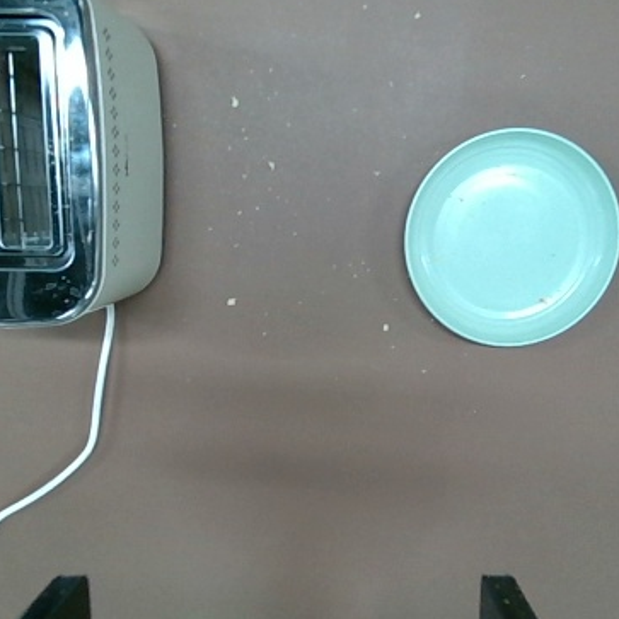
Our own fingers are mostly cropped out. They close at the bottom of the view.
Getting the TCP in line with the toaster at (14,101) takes 0.21 metres left and 0.20 metres up.
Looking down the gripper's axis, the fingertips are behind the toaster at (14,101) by 0.31 metres.
